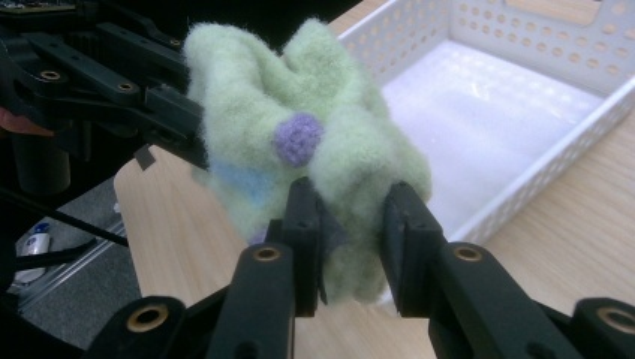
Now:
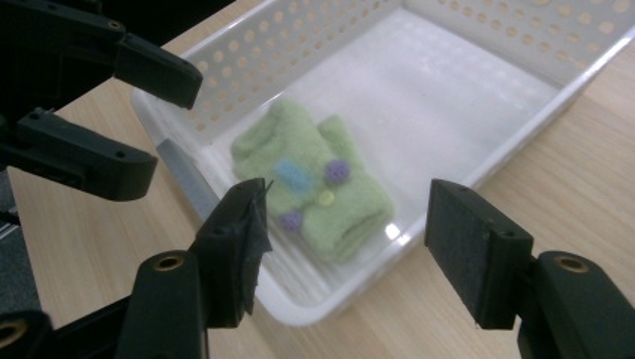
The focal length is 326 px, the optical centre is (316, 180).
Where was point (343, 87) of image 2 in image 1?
[396, 112]
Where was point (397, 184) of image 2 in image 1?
[451, 196]
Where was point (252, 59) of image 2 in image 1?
hidden
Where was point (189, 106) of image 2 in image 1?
moved
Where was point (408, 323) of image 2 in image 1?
hidden
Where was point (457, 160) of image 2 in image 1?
[509, 173]
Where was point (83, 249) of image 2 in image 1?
[175, 256]
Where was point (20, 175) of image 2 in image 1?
[126, 197]
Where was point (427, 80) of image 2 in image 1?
[476, 101]
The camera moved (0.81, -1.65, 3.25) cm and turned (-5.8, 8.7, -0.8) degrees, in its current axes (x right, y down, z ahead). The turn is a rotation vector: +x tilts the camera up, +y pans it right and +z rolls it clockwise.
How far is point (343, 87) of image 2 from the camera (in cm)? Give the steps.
In image 1: (396, 112)
Lens distortion: small
With the camera's turn undone = (396, 112) rotated by (5.8, -8.7, 0.8) degrees = (348, 80)
Shift in y = 80 - 87 = -7 px, too small to triangulate
Depth by eye ~ 29.9 cm
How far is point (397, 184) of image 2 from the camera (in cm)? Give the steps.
In image 1: (451, 196)
Lens distortion: small
With the camera's turn undone = (451, 196) rotated by (5.8, -8.7, 0.8) degrees = (396, 164)
Shift in y = 164 - 184 = -20 px
Pixels from centre = 164 - 180 = -16 px
Depth = (focal length * move down - pixels from centre * move ahead) / shift = (326 * (-1.65) - (-16) * 3.25) / (-20) = (-537.9 - (-52)) / (-20) = -485.9 / (-20) = 24.3 cm
